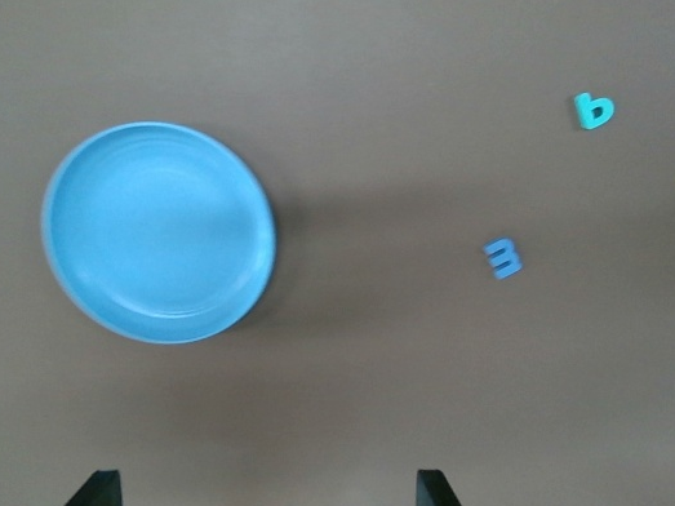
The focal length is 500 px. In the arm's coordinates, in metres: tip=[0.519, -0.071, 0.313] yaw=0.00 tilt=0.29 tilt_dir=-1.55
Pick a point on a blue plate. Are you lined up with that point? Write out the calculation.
Blue plate: pixel (159, 231)
Spot straight below the gripper: (287, 231)
Gap right in the picture ≈ -0.115 m
Gap up in the picture ≈ 0.004 m
Picture right, in the arm's axes = (cos(yaw), sin(yaw)) = (cos(0.00), sin(0.00)) = (1.000, 0.000)
Picture up, in the arm's axes = (-sin(yaw), cos(yaw)) = (0.000, 1.000)
Move = gap right × picture right + gap up × picture up = -0.115 × (1.000, 0.000) + 0.004 × (0.000, 1.000) = (-0.115, 0.004) m
Target = tip + move = (0.519, -0.071) + (-0.115, 0.004) = (0.404, -0.067) m
Distance to move = √((-0.115)² + 0.004²) = 0.115 m
Lined up (within 0.02 m)? 0.115 ≥ 0.02, so no
